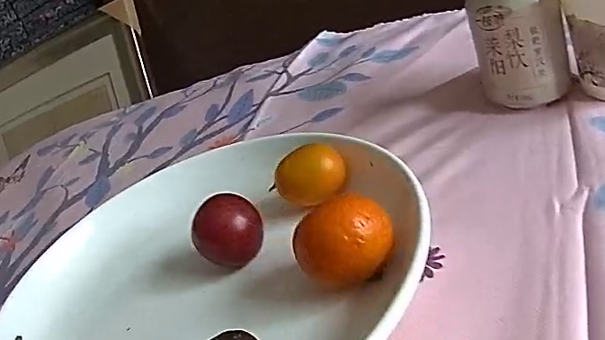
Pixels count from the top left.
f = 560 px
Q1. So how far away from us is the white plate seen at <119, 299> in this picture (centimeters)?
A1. 31.7

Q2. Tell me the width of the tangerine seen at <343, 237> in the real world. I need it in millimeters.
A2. 46

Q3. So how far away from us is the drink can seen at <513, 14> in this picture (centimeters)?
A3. 31.3

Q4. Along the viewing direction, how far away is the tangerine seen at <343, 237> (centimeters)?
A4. 24.2

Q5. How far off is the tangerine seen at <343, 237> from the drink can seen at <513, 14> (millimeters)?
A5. 190

